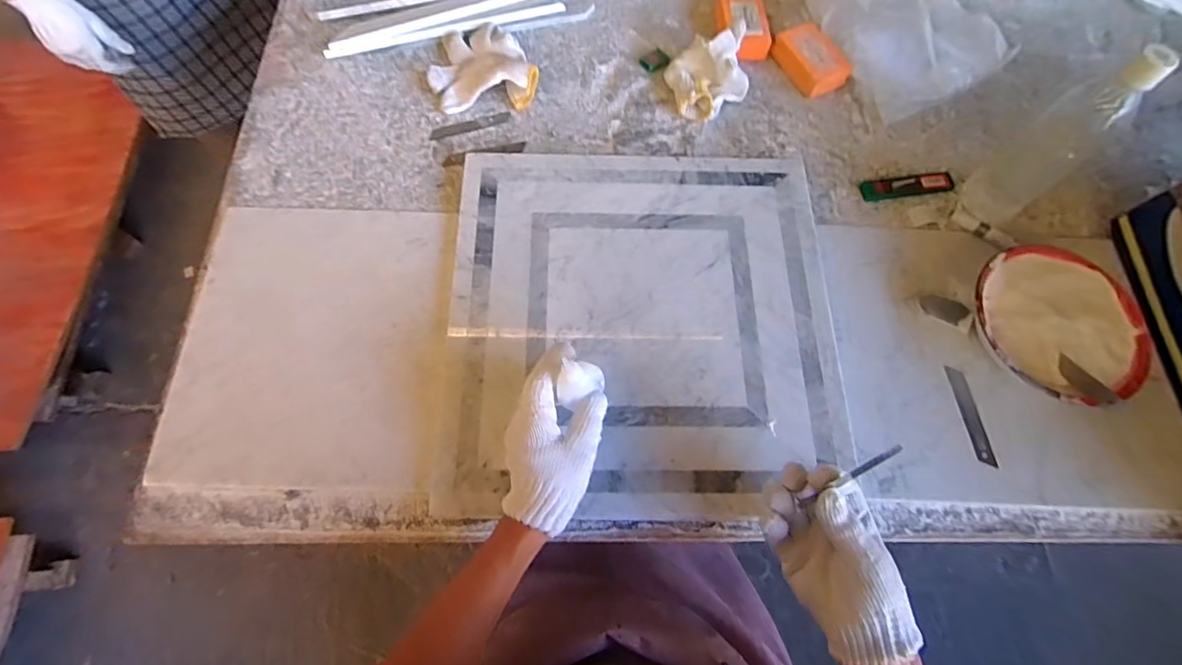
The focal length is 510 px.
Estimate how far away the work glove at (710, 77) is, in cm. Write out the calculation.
Edges: (744, 21), (683, 117)
Actual size ~ 14.1 cm
Size in the image = sqrt((744 - 683)**2 + (117 - 21)**2) = 114 px
Depth = focal length * actual size / size in the image = 510 * 14.1 / 114 = 63.1 cm
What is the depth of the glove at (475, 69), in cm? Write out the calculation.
Edges: (425, 73), (538, 73)
Actual size ~ 14.1 cm
Size in the image = 538 - 425 = 113 px
Depth = focal length * actual size / size in the image = 510 * 14.1 / 113 = 63.6 cm
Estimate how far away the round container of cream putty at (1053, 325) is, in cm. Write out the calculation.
Edges: (974, 325), (1144, 325)
Actual size ~ 17.0 cm
Size in the image = 1144 - 974 = 170 px
Depth = focal length * actual size / size in the image = 510 * 17.0 / 170 = 51.0 cm
